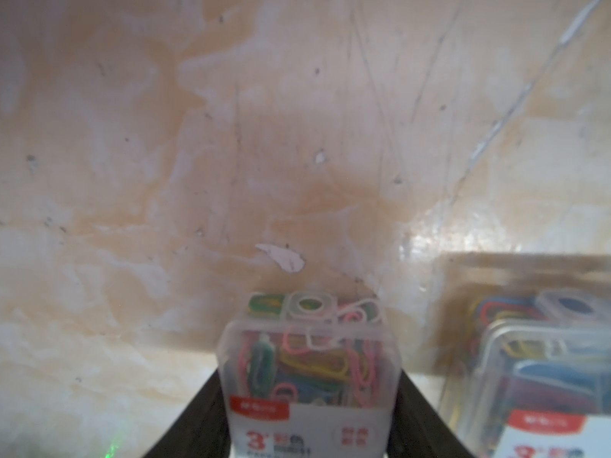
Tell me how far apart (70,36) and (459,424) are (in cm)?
15.6

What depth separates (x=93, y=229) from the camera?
0.289ft

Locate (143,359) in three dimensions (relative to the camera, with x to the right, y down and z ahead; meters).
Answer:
(-0.070, 0.053, 0.111)

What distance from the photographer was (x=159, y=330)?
0.10 m

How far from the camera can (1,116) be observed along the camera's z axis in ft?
0.25

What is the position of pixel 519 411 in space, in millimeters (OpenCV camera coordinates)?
(58, 46, 70)

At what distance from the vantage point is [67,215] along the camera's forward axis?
0.286ft

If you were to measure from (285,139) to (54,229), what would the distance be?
87 mm

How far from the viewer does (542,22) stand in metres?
0.06

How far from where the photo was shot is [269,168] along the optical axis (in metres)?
0.07

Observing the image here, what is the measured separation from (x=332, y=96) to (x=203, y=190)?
4.6 centimetres

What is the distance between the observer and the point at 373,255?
82mm

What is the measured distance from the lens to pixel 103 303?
10.1 cm

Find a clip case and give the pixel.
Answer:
[307, 401]

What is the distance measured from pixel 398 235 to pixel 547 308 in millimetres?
47

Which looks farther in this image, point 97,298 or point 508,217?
point 97,298

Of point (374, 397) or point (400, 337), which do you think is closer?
point (374, 397)

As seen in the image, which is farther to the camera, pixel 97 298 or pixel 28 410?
pixel 28 410
